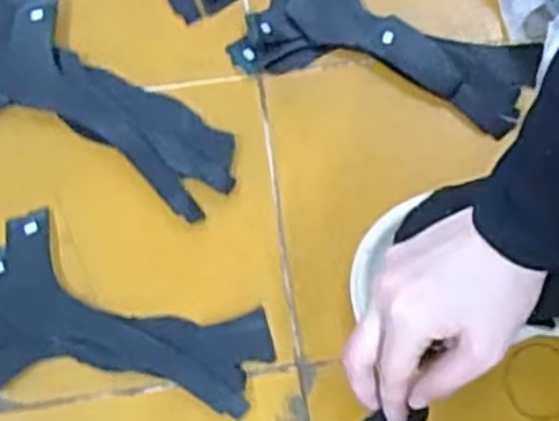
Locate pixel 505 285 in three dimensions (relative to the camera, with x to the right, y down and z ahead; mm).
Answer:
(115, 38, 428)

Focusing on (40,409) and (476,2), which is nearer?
(40,409)

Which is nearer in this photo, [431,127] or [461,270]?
[461,270]

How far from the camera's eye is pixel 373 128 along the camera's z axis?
0.580 m

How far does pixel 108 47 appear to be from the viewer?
593mm

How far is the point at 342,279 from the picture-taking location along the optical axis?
0.558 meters

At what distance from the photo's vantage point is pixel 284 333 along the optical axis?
54.1 centimetres

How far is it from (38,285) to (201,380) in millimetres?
121

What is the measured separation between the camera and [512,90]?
0.570 meters

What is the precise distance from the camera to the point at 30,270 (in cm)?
55.3

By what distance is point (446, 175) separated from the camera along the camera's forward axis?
56.9cm

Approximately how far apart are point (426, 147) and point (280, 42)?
121 mm

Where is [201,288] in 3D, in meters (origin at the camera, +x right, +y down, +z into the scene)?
(-0.049, 0.050, 0.548)

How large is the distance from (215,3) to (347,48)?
3.82 inches

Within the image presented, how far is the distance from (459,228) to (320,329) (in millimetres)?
132

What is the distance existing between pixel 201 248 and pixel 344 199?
0.101m

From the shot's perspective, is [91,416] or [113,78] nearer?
[91,416]

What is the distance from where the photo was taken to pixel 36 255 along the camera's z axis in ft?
1.826

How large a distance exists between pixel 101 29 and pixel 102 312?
7.64 inches

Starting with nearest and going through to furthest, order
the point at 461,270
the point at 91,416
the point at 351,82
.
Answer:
the point at 461,270 < the point at 91,416 < the point at 351,82

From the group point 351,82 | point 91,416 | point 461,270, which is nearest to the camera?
point 461,270

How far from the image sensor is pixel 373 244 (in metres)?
0.521

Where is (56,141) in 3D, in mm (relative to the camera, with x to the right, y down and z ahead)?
(-147, -45, 576)
